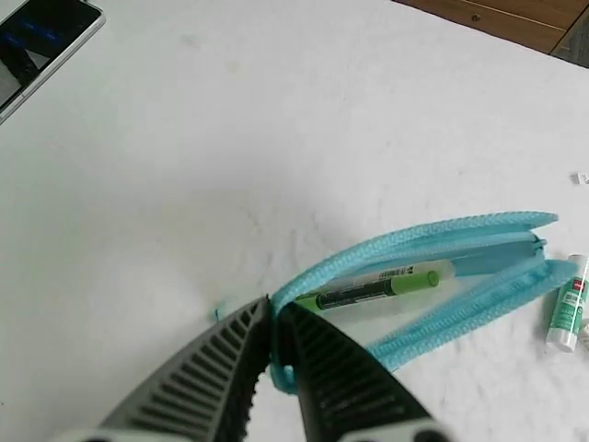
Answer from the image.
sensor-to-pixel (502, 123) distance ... 39.5 centimeters
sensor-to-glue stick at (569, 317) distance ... 31.9 centimeters
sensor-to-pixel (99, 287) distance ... 34.1 centimeters
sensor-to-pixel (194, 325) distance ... 33.0 centimeters
